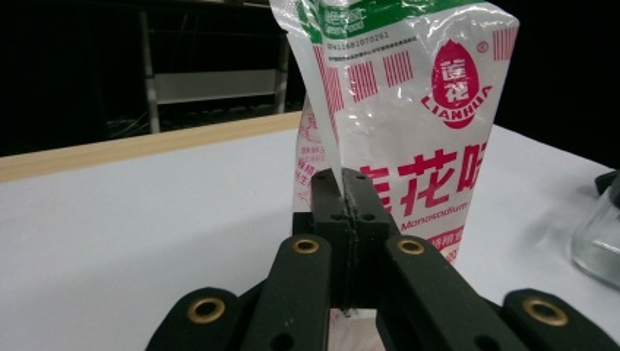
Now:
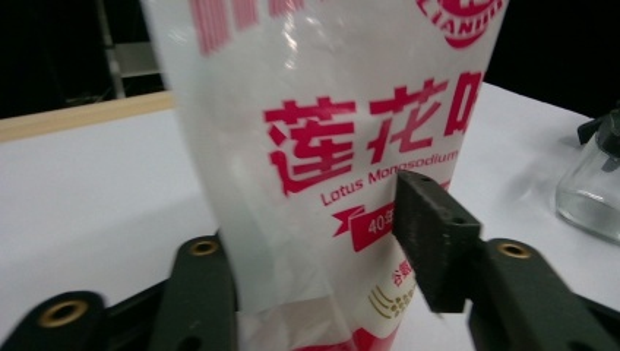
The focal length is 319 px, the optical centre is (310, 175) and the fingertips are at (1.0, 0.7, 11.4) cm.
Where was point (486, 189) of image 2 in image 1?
[502, 234]
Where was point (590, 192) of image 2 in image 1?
[605, 243]
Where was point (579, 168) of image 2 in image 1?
[593, 220]
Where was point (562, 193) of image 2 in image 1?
[577, 243]
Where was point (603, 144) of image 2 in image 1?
[614, 198]
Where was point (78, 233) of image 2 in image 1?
[142, 251]
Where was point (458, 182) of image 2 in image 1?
[475, 226]
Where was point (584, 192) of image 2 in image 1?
[600, 243]
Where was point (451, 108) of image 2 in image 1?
[461, 172]
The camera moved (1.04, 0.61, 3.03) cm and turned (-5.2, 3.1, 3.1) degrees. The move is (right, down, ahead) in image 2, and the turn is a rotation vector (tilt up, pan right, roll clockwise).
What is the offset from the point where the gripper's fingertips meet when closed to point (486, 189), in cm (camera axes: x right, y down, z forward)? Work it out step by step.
In image 1: (502, 234)
Lens distortion: small
With the camera's turn undone = (502, 234) rotated by (5.2, -3.1, -3.1) degrees = (479, 194)
Disparity in x = 479 - 486 = -7 px, too small to triangulate
Depth ≈ 29.9 cm
Right of the camera ≈ 16.7 cm
Down from the camera ≈ 1.3 cm
Offset = (right, down, depth) - fingertips = (16.7, 1.3, 29.9) - (1.0, 0.7, 11.4) = (15.7, 0.6, 18.5) cm
Between the fingers? no
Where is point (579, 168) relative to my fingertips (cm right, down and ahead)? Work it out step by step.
In image 1: (593, 220)
Lens distortion: small
With the camera's turn undone = (593, 220) rotated by (5.2, -3.1, -3.1) degrees = (563, 175)
Disparity in x = 563 - 579 = -16 px
Pixels from centre = 563 - 310 = 253 px
Depth = (focal length · move right - pixels from centre · move ahead) / disparity = (319 · 1.04 - 253 · 3.03) / (-16) = (331.76 - 766.59) / (-16) = -434.83 / (-16) = 27.2 cm
Right of the camera ≈ 23.3 cm
Down from the camera ≈ -0.6 cm
Offset = (right, down, depth) - fingertips = (23.3, -0.6, 27.2) - (1.0, 0.7, 11.4) = (22.3, -1.3, 15.8) cm
Between the fingers? no
